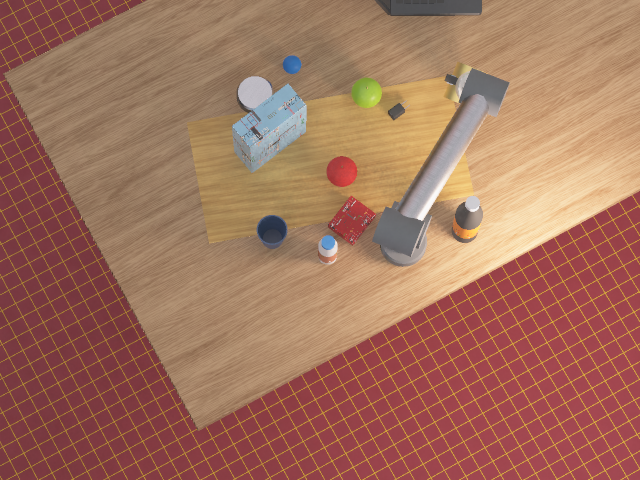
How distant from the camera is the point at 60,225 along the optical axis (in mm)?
5523

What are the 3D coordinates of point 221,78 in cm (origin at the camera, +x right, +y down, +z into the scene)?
(-22.5, -37.0, 488.3)

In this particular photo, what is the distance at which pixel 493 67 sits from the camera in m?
4.90

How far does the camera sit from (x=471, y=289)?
18.018 ft

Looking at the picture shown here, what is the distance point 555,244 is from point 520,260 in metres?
0.10

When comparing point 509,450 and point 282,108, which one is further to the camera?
point 509,450

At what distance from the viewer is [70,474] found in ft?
17.59

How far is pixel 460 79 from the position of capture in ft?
15.34

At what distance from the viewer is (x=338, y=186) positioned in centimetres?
479.1

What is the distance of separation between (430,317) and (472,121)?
1.07m

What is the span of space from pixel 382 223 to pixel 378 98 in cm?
53.1

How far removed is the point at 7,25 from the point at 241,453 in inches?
51.40

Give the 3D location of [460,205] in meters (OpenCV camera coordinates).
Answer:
(0.307, -0.075, 4.659)

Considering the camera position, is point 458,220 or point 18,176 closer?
point 458,220

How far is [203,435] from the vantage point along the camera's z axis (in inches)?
212.17

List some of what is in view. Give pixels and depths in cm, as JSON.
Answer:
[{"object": "box", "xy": [351, 220], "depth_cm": 477.3}, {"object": "bottle", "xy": [467, 220], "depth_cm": 463.7}]

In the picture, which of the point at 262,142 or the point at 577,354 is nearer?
the point at 262,142

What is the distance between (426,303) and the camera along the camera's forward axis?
4755 mm
